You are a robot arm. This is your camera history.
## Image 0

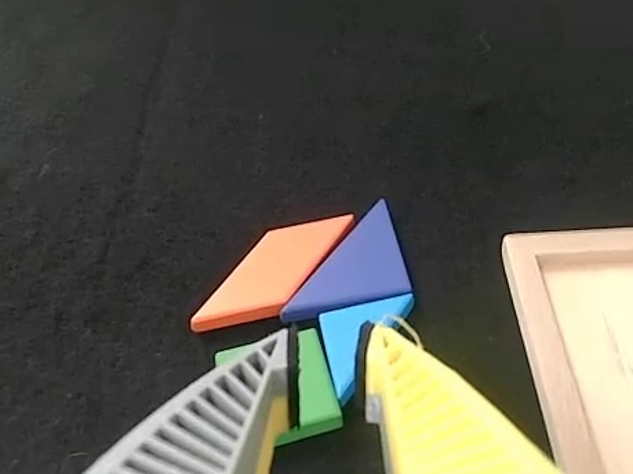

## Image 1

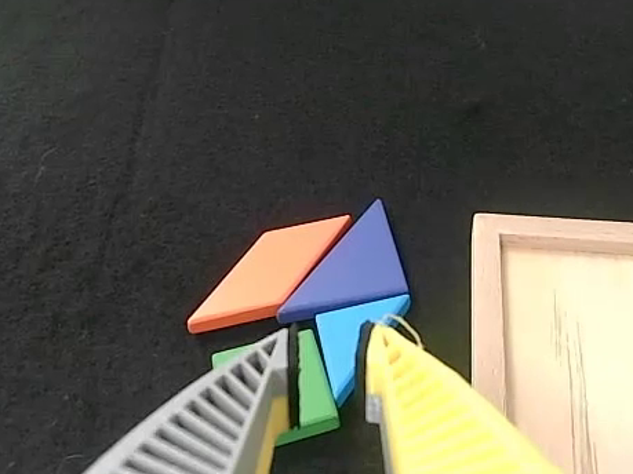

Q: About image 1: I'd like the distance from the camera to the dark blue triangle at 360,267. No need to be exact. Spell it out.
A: twenty-two centimetres
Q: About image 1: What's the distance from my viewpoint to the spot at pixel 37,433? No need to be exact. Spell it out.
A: twenty centimetres
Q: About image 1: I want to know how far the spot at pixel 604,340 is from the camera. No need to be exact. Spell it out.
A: twenty-one centimetres
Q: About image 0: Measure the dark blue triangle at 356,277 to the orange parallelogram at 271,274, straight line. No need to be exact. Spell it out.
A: three centimetres
